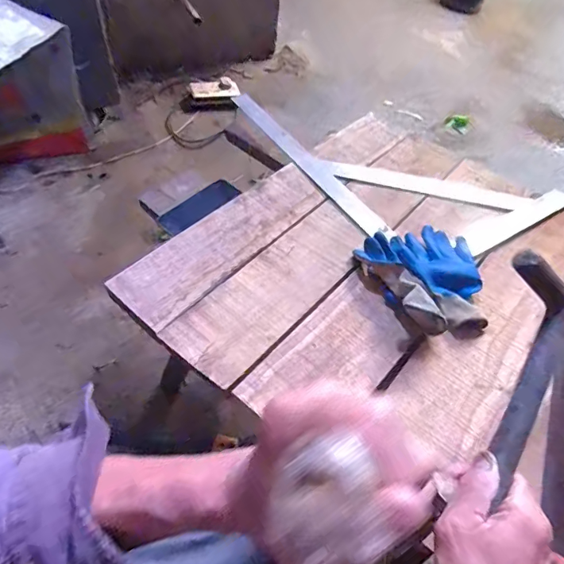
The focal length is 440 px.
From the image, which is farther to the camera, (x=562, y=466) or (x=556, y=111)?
(x=556, y=111)

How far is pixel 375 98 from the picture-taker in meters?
2.038

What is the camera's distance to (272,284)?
2.190ft

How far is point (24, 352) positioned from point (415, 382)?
0.940m

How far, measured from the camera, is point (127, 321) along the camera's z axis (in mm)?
1146

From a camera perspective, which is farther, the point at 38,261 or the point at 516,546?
the point at 38,261

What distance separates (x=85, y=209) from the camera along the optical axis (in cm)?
139.6

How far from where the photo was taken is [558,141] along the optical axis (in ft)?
6.456

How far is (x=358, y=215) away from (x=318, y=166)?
0.461 feet

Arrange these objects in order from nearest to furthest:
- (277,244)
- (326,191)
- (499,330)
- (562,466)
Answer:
1. (562,466)
2. (499,330)
3. (277,244)
4. (326,191)

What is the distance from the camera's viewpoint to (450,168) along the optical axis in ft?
2.905

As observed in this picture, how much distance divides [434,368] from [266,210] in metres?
0.372

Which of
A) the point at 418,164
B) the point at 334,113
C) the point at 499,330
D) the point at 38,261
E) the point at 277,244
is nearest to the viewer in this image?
the point at 499,330

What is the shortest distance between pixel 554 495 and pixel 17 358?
3.602 ft

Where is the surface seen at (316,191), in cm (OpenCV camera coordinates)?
(6.2, -16.2, 79.6)

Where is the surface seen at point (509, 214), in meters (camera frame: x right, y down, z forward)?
(0.407, -0.120, 0.792)

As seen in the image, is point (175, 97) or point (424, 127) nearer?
point (175, 97)

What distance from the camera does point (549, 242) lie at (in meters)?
0.756

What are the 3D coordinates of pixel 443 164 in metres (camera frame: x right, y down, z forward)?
(0.326, -0.238, 0.893)

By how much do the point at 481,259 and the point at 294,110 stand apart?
1359mm

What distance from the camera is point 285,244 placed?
72.1cm

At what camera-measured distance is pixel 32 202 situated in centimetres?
139.9

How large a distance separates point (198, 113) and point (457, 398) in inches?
57.99
